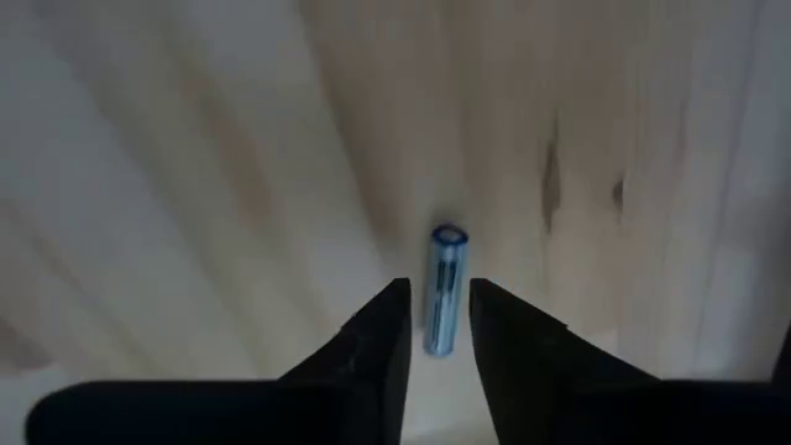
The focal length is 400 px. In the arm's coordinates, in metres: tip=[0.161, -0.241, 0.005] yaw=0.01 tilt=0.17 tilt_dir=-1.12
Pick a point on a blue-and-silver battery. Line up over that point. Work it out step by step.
Blue-and-silver battery: at (446, 284)
Spot straight below the gripper: (432, 272)
Error right in the picture: about 0.004 m
Error up in the picture: about -0.004 m
Picture right, in the arm's axes = (cos(yaw), sin(yaw)) = (cos(0.01), sin(0.01)) = (1.000, 0.010)
Picture up, in the arm's axes = (-sin(yaw), cos(yaw)) = (-0.010, 1.000)
Move = error right * picture right + error up * picture up = 0.004 * (1.000, 0.010) + (-0.004) * (-0.010, 1.000) = (0.004, -0.004) m
New position = tip + move = (0.161, -0.241) + (0.004, -0.004) = (0.165, -0.245) m
Length of the move = sqrt(0.004^2 + (-0.004)^2) = 0.006 m
Already lined up (within 0.02 m)? 0.006 < 0.02, so yes
